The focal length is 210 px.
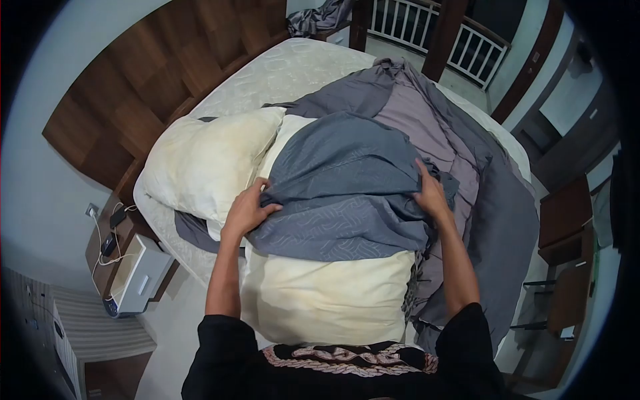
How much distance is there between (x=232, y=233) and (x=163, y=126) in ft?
2.940

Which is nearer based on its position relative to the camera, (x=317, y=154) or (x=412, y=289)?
(x=317, y=154)

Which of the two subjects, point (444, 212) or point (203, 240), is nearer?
point (444, 212)

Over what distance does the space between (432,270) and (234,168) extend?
2.052ft

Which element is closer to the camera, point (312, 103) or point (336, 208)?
point (336, 208)

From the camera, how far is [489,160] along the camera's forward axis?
588 millimetres

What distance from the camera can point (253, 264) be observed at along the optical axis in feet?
1.549

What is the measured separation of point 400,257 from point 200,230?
658mm

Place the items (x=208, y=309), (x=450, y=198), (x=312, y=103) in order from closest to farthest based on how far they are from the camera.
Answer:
(x=208, y=309), (x=450, y=198), (x=312, y=103)

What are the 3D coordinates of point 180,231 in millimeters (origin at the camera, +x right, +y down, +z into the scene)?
(-518, 119, 685)

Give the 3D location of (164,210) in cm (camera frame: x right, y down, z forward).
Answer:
(-65.4, 3.9, 73.8)

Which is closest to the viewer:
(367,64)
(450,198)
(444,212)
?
(444,212)

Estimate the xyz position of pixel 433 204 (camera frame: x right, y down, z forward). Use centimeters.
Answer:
(25.8, 0.5, 38.4)

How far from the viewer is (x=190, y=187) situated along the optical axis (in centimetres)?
55.2

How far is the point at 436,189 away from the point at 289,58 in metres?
1.188

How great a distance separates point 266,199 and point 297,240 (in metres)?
0.108

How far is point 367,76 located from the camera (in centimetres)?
89.9

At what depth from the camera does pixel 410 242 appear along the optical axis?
1.286 feet

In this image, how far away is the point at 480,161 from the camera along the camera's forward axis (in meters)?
0.641

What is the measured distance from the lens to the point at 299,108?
0.839 m

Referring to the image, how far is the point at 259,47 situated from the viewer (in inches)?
42.94

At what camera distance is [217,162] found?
514 millimetres

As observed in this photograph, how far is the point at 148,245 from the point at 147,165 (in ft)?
1.550
